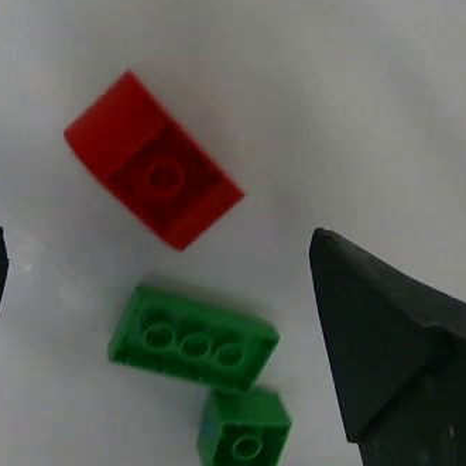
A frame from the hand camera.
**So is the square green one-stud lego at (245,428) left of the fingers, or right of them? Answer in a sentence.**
With the gripper as reference, the square green one-stud lego at (245,428) sits to the right.

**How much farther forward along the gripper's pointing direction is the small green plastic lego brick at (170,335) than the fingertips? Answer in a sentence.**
Moving straight along its axis, the tool tip reaches the level of the small green plastic lego brick at (170,335) after 10 millimeters.

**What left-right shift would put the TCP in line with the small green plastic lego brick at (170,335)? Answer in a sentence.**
Lining my fingers up with the small green plastic lego brick at (170,335) takes a sideways move of 3 millimeters right.

